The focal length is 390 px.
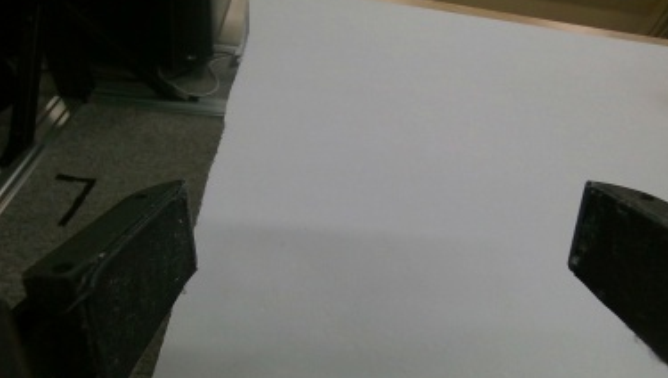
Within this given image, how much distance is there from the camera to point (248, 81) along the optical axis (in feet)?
0.95

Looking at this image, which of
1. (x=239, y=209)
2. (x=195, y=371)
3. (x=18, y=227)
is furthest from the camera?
(x=18, y=227)

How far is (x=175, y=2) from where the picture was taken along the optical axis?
1122 mm

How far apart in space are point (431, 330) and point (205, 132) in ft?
3.50

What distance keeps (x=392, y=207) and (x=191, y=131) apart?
1.02 m

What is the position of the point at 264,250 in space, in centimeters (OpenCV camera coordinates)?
(-3.3, 2.9, 18.3)

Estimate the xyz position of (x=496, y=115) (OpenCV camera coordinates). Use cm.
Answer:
(13.1, -6.0, 30.8)

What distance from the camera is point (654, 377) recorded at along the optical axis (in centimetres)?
16.4

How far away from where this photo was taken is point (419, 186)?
0.23 meters

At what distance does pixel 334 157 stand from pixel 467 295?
0.362 feet

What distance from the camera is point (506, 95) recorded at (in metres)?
0.34

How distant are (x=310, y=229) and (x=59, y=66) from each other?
4.078 feet

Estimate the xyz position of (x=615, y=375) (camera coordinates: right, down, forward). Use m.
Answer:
(0.121, 0.080, 0.162)

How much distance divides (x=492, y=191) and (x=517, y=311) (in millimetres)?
83

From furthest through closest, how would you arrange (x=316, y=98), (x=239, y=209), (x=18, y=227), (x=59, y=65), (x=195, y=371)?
(x=59, y=65) > (x=18, y=227) > (x=316, y=98) > (x=239, y=209) > (x=195, y=371)

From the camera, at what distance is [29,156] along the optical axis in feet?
3.07

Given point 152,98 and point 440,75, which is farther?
point 152,98

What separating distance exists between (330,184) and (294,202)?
0.03 meters

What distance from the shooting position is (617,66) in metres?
0.43

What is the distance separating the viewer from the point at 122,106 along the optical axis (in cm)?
116.2

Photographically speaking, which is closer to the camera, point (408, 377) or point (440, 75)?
point (408, 377)

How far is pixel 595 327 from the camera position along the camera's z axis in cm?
17.6

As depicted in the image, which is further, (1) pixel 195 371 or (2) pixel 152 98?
(2) pixel 152 98
